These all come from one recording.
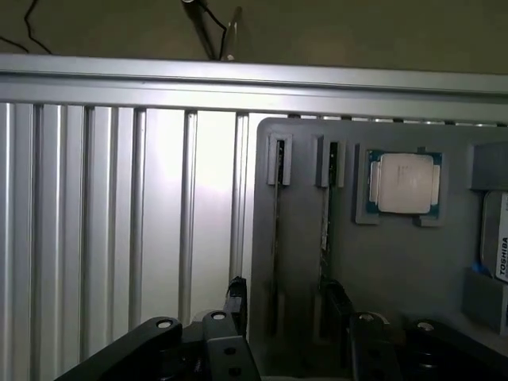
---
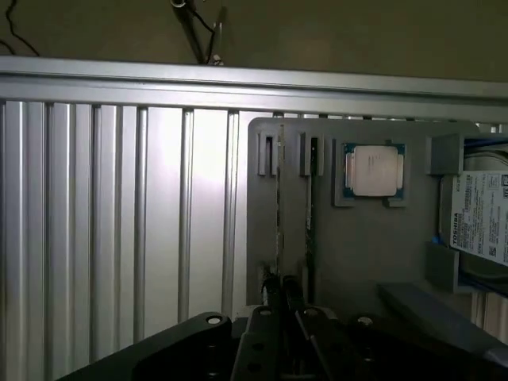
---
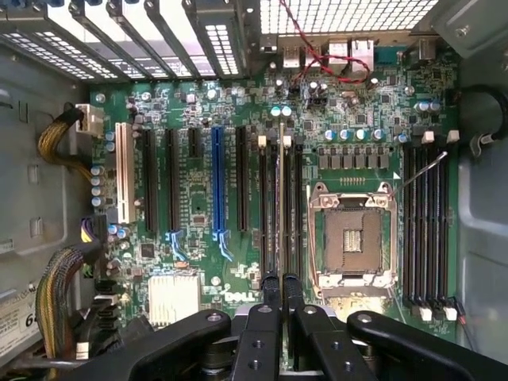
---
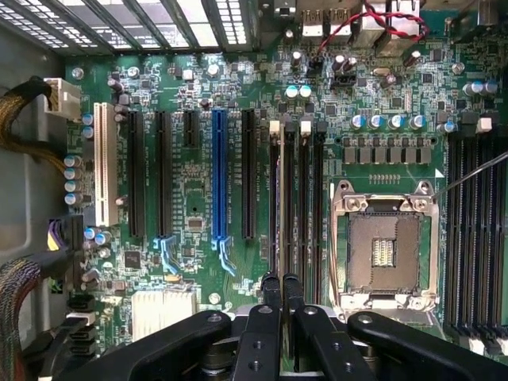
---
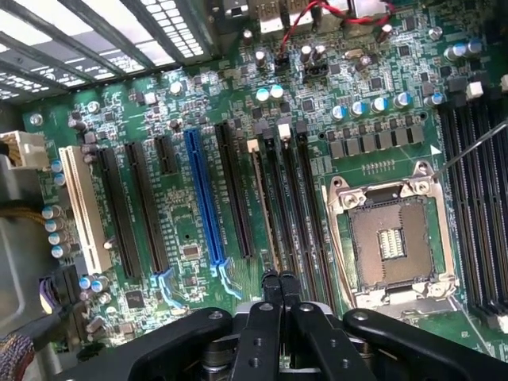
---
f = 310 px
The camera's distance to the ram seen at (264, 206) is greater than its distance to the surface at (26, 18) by 8.3 centimeters.
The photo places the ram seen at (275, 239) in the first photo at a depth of 23.0 centimeters.
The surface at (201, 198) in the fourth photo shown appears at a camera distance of 22.8 centimeters.
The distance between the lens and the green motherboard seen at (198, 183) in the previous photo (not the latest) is 22.8 centimeters.
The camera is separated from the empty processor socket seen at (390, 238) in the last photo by 20.9 centimeters.
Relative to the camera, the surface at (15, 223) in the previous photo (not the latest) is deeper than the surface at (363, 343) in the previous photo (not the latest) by 9.8 centimeters.
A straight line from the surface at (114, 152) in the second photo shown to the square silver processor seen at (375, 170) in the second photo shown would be 22.1 centimeters long.
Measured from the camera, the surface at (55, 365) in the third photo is 20.3 centimeters away.
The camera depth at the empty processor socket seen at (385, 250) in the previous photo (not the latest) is 22.2 centimeters.
